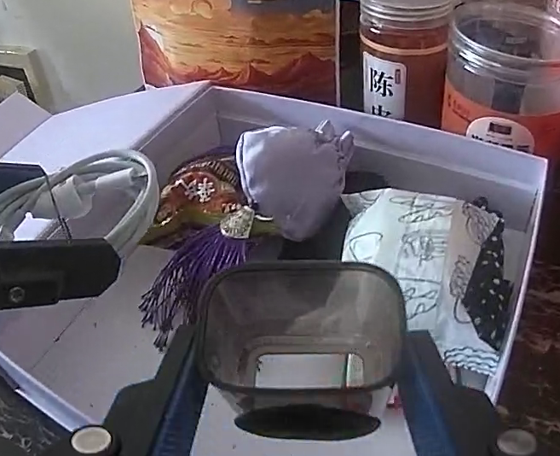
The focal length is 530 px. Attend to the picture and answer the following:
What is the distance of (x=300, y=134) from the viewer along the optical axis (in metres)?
0.276

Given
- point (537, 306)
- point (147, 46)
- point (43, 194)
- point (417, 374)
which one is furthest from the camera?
point (147, 46)

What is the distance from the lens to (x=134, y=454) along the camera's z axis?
74 mm

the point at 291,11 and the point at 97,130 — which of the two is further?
the point at 97,130

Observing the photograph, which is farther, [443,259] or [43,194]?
[443,259]

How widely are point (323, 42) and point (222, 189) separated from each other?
121 millimetres

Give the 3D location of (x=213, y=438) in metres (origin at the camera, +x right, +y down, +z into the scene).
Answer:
(-0.031, 0.097, 0.228)

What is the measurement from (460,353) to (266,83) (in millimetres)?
216

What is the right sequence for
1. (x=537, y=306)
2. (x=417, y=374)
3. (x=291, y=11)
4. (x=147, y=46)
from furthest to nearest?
1. (x=147, y=46)
2. (x=291, y=11)
3. (x=537, y=306)
4. (x=417, y=374)

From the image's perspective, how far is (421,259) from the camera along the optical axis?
0.214 m

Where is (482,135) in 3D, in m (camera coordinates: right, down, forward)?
(0.116, -0.052, 0.282)

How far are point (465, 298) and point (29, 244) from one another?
0.171 meters

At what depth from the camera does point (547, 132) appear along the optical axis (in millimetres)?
268

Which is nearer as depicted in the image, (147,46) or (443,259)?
(443,259)

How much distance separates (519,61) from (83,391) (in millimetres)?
285

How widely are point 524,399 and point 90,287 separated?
20.2cm

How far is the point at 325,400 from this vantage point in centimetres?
10.4

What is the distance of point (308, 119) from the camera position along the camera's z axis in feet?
1.067

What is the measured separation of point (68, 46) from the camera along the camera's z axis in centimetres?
76.5

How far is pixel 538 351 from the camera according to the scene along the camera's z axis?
24.3cm

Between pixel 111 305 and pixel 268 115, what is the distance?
0.156 meters

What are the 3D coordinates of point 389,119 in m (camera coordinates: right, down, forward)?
(0.064, -0.063, 0.298)

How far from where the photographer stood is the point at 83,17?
0.703m
